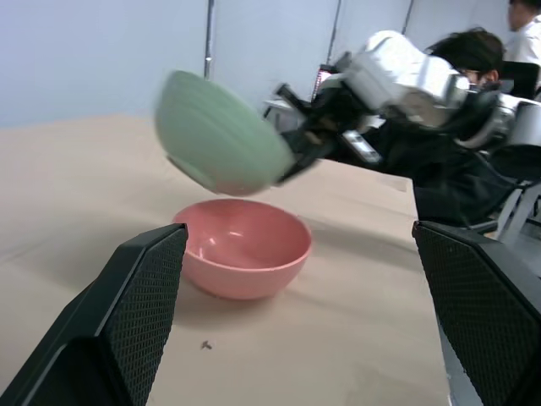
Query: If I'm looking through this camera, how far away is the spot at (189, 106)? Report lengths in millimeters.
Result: around 255 millimeters
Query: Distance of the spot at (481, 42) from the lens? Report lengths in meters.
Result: around 0.948 meters
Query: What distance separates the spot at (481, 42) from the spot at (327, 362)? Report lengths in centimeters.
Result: around 107.0 centimeters
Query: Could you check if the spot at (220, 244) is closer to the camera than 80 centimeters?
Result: yes
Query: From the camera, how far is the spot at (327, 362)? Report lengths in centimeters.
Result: around 25.5 centimeters
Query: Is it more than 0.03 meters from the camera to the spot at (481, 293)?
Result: yes
